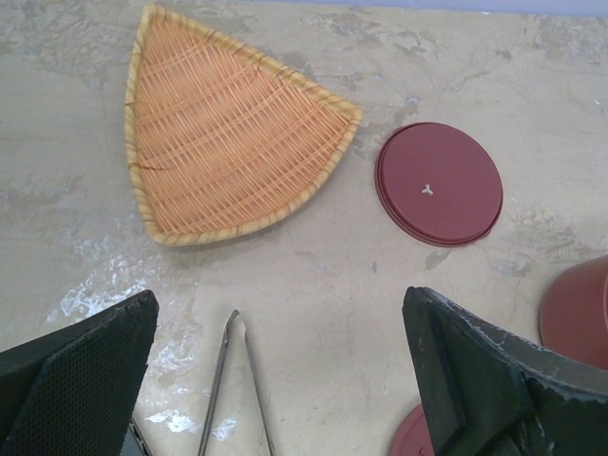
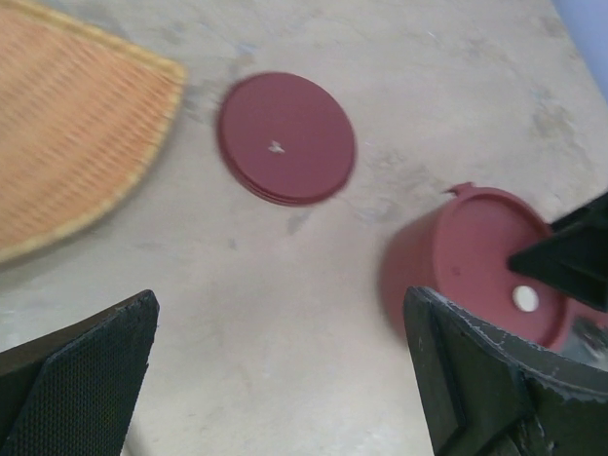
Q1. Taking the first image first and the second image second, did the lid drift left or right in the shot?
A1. left

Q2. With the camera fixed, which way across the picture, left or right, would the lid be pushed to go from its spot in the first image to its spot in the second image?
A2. left

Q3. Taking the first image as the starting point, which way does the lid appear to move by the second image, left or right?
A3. left

